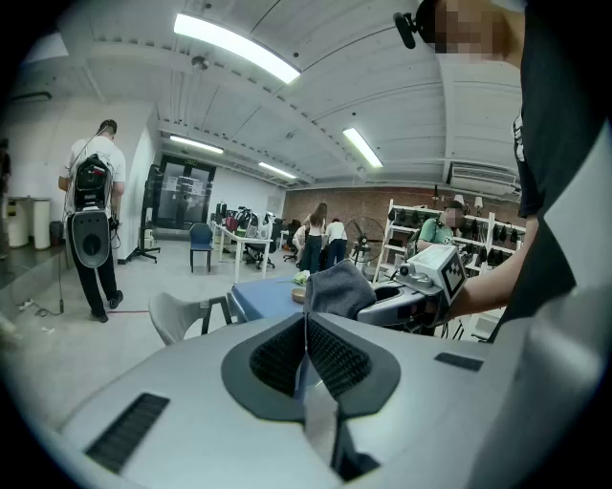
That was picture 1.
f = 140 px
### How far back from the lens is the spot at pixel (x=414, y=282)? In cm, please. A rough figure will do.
19 centimeters

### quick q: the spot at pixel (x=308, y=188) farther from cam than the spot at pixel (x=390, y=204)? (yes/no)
yes

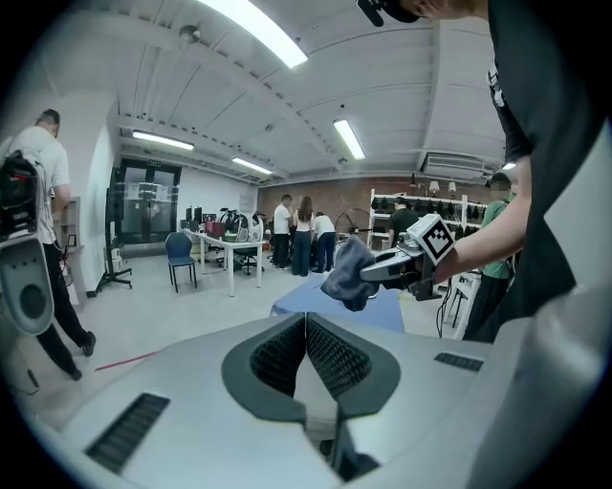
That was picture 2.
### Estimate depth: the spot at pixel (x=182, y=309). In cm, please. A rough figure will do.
135 centimeters

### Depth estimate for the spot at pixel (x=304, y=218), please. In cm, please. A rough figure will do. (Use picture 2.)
293 centimeters

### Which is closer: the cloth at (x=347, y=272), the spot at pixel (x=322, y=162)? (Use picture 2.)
the cloth at (x=347, y=272)

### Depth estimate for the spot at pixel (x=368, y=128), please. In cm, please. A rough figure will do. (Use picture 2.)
216 centimeters

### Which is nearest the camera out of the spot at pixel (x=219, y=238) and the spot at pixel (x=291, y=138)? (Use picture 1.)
the spot at pixel (x=291, y=138)

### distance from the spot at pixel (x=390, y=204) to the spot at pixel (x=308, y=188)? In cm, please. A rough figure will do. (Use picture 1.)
324 centimeters

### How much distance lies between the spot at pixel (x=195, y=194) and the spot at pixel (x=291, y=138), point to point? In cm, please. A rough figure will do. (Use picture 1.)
377 centimeters

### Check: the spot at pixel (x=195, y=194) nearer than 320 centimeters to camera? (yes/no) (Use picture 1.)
no

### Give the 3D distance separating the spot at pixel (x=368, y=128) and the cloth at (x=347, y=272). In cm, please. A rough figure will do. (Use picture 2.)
309 centimeters

